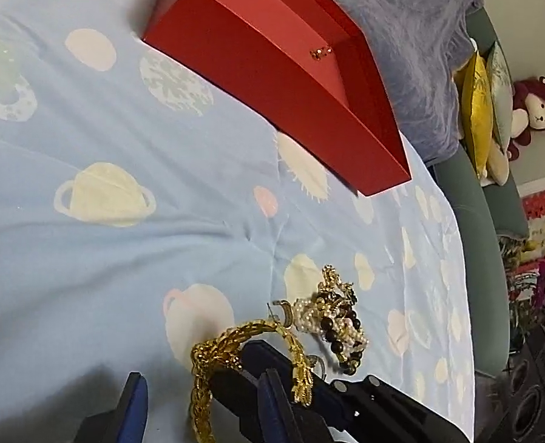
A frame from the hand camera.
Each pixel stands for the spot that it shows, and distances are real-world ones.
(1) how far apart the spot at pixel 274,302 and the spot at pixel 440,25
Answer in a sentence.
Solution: The straight-line distance between the spot at pixel 274,302 and the spot at pixel 440,25 is 1549 millimeters.
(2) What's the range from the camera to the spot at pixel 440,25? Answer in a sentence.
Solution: Measured from the camera, the spot at pixel 440,25 is 1280 millimeters away.
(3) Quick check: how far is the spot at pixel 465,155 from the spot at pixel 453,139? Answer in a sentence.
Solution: Taking depth into account, the spot at pixel 465,155 and the spot at pixel 453,139 are 169 millimeters apart.
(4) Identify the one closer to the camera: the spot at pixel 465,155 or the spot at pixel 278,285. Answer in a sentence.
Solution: Of the spot at pixel 465,155 and the spot at pixel 278,285, nearest the camera position is the spot at pixel 278,285.
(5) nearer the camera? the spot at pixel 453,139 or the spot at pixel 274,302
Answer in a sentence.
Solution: In the comparison between the spot at pixel 453,139 and the spot at pixel 274,302, the closer to the camera is the spot at pixel 274,302.
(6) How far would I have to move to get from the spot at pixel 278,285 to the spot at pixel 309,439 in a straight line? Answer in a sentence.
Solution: In the real scene, the spot at pixel 278,285 and the spot at pixel 309,439 are separated by 131 millimeters, point to point.
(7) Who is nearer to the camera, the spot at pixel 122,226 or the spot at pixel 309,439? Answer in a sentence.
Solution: Of the spot at pixel 122,226 and the spot at pixel 309,439, the camera is closer to the spot at pixel 309,439.
